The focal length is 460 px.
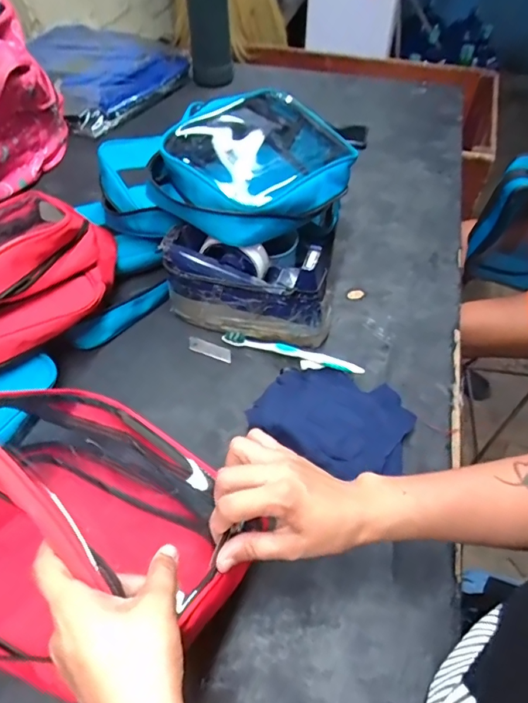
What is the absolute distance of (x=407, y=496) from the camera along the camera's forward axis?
35.2 centimetres

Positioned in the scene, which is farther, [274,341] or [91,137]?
[91,137]

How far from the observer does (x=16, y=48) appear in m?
0.689

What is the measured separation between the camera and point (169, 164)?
0.534 m

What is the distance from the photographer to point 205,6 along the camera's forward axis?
3.217 ft

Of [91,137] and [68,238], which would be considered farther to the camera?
[91,137]

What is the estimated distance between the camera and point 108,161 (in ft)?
2.093

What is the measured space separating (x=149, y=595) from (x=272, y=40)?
192.5 centimetres

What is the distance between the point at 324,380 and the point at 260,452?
0.671ft

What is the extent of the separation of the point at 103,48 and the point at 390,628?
128.6 cm

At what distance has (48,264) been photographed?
526 millimetres

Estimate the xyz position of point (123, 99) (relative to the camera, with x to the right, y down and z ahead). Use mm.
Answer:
(-295, -531, 975)

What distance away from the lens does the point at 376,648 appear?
15.07 inches

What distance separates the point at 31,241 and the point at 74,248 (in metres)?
0.054

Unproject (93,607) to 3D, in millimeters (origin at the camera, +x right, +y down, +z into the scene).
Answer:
(-98, 147, 265)

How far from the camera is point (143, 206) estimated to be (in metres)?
0.621

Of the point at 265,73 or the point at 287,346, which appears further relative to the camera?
the point at 265,73

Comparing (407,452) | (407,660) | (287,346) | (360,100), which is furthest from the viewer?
(360,100)

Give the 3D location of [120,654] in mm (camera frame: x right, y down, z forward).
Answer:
(-78, 164, 251)

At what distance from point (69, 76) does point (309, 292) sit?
87.0cm

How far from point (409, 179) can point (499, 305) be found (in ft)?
0.985

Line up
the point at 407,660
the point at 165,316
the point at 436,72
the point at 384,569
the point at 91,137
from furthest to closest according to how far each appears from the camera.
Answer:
the point at 436,72
the point at 91,137
the point at 165,316
the point at 384,569
the point at 407,660

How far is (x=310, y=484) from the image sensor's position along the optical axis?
33.3 centimetres
